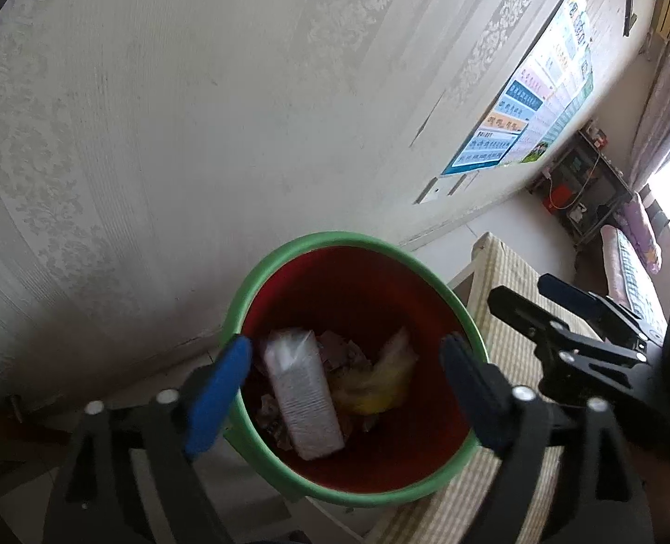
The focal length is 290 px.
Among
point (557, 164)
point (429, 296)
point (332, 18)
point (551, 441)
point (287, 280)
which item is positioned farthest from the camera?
point (557, 164)

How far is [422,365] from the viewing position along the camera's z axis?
12.87 inches

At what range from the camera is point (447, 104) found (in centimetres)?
36.2

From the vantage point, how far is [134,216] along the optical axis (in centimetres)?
22.3

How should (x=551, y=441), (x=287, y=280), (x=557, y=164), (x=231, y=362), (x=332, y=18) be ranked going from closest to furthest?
(x=551, y=441), (x=231, y=362), (x=332, y=18), (x=287, y=280), (x=557, y=164)

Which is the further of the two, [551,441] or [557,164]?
[557,164]

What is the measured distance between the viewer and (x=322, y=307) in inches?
14.08

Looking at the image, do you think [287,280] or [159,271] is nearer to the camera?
[287,280]

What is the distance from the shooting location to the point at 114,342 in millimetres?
354

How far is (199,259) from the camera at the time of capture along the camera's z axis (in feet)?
1.14

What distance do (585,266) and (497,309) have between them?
2.11 metres

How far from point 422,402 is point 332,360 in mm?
143

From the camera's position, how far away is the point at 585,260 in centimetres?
151.5

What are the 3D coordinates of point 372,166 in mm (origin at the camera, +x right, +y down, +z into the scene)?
(55, -159, 407)

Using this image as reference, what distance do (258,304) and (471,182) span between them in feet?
2.56

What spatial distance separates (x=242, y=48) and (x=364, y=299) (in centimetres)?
29.1

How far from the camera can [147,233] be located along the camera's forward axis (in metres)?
0.25

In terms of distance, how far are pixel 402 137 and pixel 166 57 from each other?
33.9cm

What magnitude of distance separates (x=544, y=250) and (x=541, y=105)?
119.9 centimetres

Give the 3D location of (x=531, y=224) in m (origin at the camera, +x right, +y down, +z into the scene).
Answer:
(1.306, -0.306, 1.560)

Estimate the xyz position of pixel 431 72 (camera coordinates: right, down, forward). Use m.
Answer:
(0.119, -0.251, 0.280)

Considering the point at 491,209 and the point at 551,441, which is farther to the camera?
the point at 491,209

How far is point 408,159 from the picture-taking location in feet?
1.48
